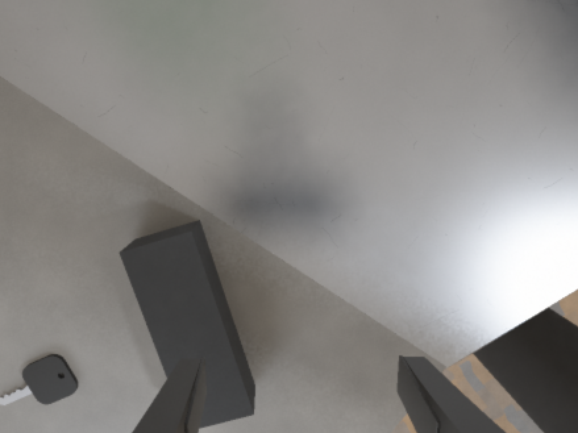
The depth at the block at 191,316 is 23.1 cm.
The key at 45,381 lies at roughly 26.1 cm from the camera.
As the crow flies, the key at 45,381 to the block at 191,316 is 10.7 cm.
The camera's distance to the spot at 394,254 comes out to 25.9 cm.
